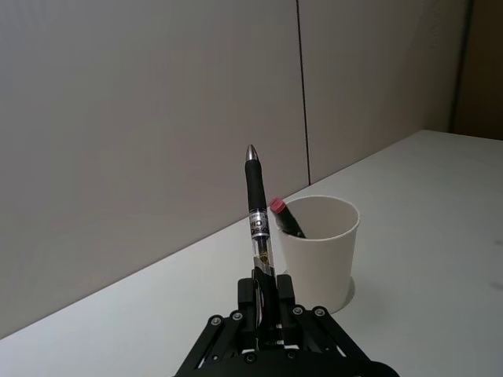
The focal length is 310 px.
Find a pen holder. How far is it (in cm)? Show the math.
Location: (318, 259)
Opposite edges: (282, 247), (352, 257)
Size in pixels = √((352 − 282)² + (257 − 247)²) = 71 px
True size ≈ 6.9 cm
Depth = focal length × true size / size in pixels = 310 × 6.9 / 71 = 30.1 cm
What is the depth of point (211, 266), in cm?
43.7
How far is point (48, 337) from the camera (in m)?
0.356
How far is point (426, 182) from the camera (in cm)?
57.6
